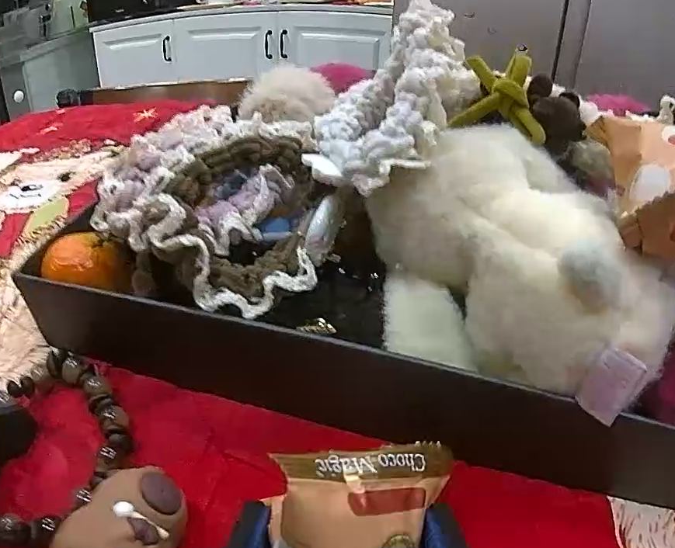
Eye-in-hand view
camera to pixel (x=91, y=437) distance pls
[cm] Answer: That's 14.0 centimeters.
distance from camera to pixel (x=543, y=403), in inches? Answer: Looks like 4.4 inches.
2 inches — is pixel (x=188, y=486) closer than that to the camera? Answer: No
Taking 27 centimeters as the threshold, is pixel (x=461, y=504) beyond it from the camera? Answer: No
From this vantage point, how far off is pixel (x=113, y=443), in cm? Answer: Its depth is about 13.5 centimeters.
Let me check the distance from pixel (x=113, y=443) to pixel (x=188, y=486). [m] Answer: Looks like 0.030 meters.
